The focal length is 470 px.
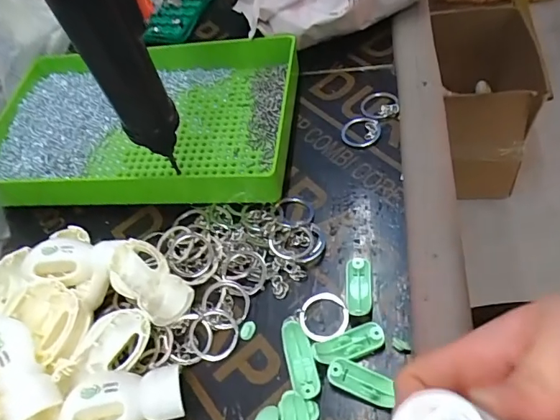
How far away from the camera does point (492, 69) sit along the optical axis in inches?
47.67

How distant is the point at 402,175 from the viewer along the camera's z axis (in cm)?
33.3

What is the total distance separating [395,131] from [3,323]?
289mm

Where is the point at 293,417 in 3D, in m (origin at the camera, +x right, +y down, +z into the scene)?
(0.007, 0.110, 0.252)

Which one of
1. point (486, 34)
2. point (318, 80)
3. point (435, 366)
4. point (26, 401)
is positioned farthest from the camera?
point (486, 34)

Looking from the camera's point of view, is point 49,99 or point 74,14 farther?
point 49,99

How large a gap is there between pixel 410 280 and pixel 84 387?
0.195 metres

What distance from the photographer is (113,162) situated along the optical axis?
1.251ft

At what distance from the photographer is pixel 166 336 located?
0.293 meters

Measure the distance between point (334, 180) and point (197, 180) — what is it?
0.320ft

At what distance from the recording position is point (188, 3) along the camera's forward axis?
0.492m

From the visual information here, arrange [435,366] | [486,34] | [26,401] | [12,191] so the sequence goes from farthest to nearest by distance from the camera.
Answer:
[486,34] → [12,191] → [26,401] → [435,366]

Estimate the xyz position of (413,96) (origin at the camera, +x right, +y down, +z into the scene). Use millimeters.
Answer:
(104, -88, 365)

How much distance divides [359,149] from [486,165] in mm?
772

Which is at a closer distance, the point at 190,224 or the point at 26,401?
the point at 26,401

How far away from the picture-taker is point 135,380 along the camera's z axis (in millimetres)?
270

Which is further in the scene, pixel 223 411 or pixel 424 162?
pixel 424 162

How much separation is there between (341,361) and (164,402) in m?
0.099

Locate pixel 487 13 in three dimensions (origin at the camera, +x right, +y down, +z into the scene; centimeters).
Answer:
(44.8, -42.4, 101.1)

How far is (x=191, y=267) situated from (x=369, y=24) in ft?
0.851

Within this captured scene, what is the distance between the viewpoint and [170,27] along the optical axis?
1.561 feet

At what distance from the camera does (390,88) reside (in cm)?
38.4

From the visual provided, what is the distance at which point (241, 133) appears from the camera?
0.371m
